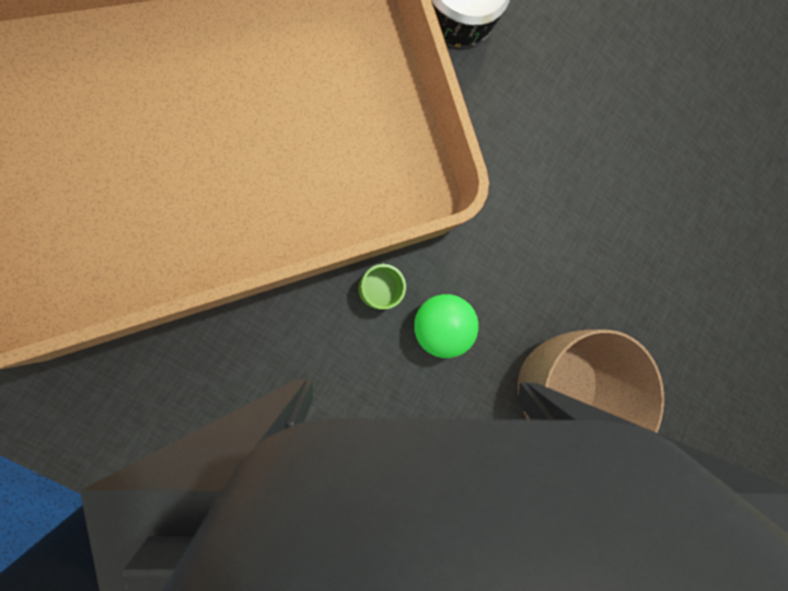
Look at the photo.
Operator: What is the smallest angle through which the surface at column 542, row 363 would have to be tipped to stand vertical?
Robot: 5 degrees.
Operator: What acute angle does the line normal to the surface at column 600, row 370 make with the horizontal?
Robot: 25 degrees.
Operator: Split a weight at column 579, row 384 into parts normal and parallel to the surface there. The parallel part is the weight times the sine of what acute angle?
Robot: 0 degrees.
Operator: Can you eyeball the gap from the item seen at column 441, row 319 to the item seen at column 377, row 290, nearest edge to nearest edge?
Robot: 2 centimetres.
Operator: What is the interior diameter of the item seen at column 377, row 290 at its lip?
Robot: 3 centimetres.
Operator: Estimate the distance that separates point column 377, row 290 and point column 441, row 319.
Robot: 6 centimetres.
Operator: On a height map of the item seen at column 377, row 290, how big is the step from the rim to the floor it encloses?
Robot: 2 centimetres.
